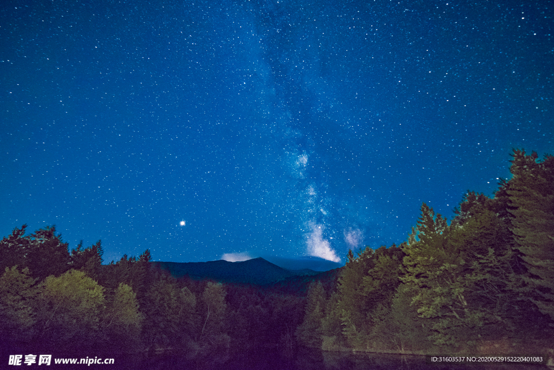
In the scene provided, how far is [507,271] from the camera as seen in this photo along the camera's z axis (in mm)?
25188

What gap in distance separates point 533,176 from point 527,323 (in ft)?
39.8

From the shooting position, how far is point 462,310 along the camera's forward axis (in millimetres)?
27203

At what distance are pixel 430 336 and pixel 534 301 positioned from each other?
11.8m

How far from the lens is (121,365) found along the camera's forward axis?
112ft

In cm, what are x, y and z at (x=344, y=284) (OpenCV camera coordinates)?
(1262, 1870, 5191)

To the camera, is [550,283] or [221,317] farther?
[221,317]

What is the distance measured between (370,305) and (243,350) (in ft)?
127

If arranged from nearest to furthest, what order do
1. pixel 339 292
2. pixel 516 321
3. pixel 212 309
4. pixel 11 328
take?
pixel 516 321 → pixel 11 328 → pixel 339 292 → pixel 212 309

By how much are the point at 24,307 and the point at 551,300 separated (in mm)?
55395

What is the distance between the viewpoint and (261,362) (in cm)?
4297

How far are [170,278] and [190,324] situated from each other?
1217 centimetres

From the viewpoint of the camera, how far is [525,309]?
22.9 metres

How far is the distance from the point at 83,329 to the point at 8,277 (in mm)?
12497

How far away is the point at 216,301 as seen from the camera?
227 feet

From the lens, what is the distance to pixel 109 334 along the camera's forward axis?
4769 centimetres

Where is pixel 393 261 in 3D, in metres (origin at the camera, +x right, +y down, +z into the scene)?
(17.77, 11.64, 42.44)

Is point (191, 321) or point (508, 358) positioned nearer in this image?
point (508, 358)

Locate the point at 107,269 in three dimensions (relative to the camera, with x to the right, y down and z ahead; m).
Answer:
(-34.25, 17.15, 56.12)

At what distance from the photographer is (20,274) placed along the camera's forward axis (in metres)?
35.5

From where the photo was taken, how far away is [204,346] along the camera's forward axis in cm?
6694

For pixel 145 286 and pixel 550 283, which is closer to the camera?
pixel 550 283

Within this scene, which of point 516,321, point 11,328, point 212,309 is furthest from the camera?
point 212,309
